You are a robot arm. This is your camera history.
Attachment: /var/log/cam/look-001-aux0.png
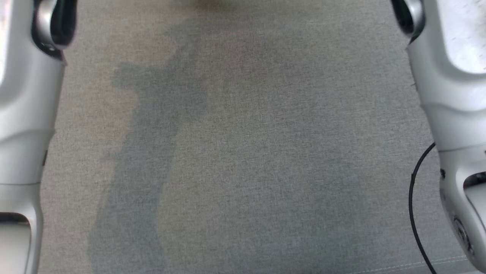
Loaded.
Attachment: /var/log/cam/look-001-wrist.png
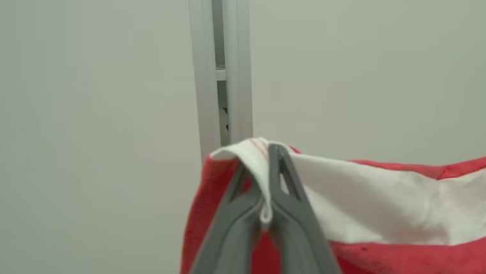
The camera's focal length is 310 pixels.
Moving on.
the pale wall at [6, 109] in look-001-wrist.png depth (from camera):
0.363 m
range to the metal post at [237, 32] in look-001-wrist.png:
0.445 m
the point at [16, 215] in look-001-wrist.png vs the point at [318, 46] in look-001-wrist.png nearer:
the point at [16, 215] in look-001-wrist.png
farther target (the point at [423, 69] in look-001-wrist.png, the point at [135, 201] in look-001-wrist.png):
the point at [423, 69] in look-001-wrist.png
